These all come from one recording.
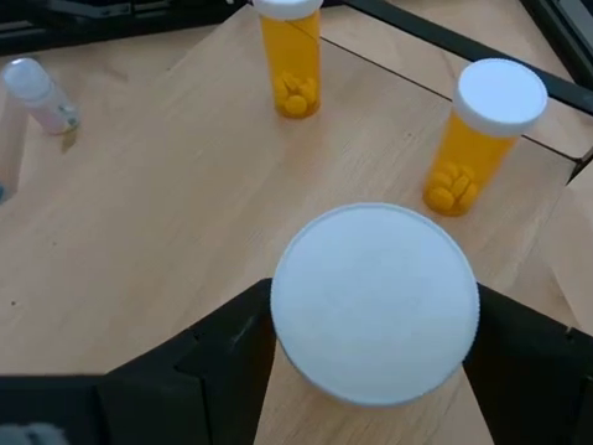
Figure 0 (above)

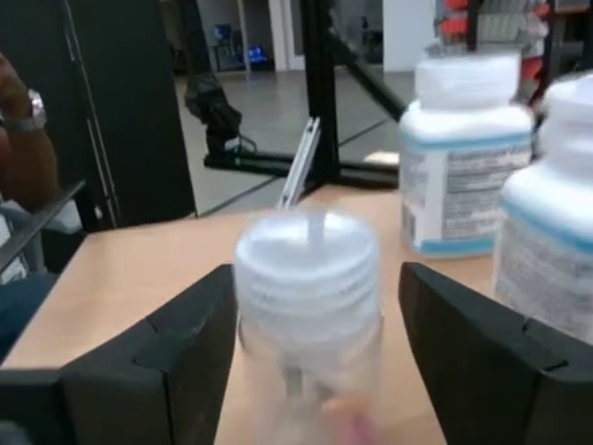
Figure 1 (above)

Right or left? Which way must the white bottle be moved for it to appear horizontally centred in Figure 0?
Right.
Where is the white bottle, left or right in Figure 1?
Right.
